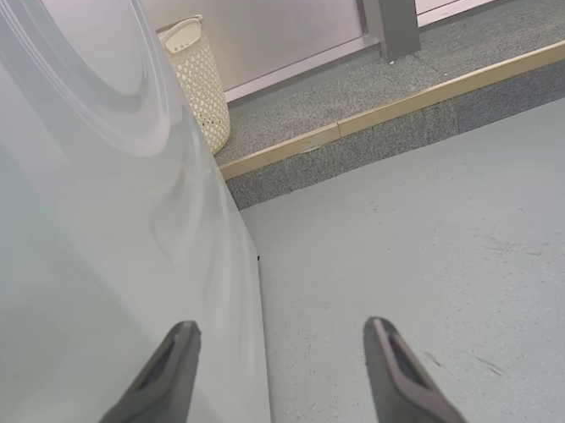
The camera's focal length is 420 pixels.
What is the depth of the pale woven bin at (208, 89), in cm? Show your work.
Actual size ≈ 23.8 cm
Edge pixels: (178, 22), (229, 135)
Apparent size = √((229 - 178)² + (135 - 22)²) = 124 px
Distance = focal length × actual size / apparent size = 420 × 23.8 / 124 = 80.6 cm
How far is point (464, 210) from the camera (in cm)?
70.7
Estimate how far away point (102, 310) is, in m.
0.274
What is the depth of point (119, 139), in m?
0.343
